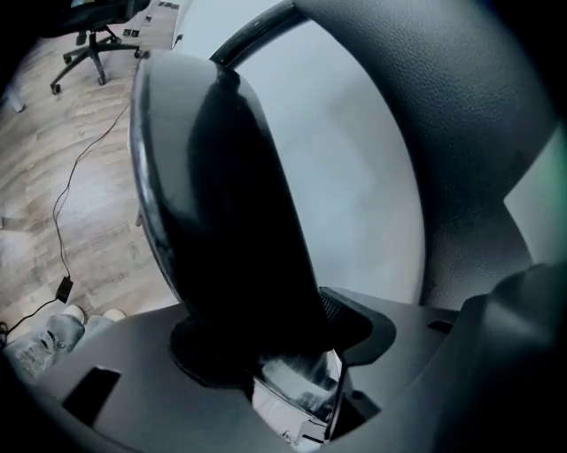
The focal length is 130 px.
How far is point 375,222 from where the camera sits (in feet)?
0.49

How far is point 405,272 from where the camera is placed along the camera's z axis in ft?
0.47
